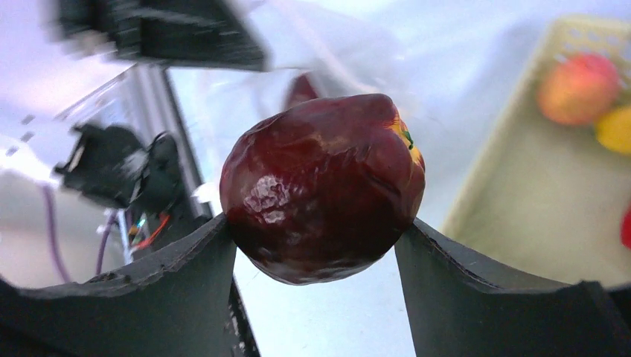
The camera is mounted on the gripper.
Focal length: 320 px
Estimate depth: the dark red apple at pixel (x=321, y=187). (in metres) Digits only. 0.102
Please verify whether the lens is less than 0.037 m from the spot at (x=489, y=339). no
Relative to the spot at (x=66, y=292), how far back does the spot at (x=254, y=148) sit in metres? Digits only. 0.069
